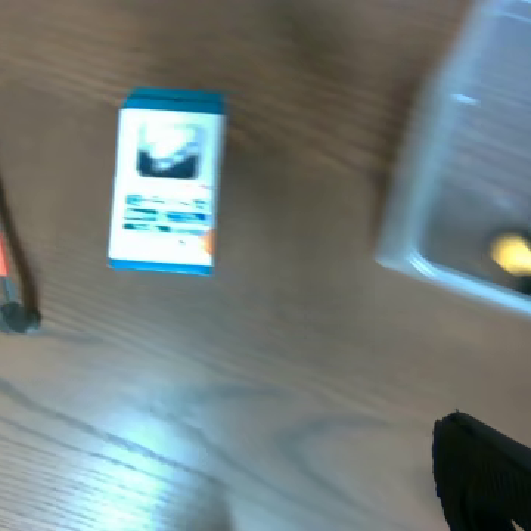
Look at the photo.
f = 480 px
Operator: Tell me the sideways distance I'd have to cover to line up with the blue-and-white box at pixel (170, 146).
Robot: Should be 0.024 m to the left.
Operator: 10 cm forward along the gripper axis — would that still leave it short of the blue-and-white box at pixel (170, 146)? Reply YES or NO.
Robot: YES
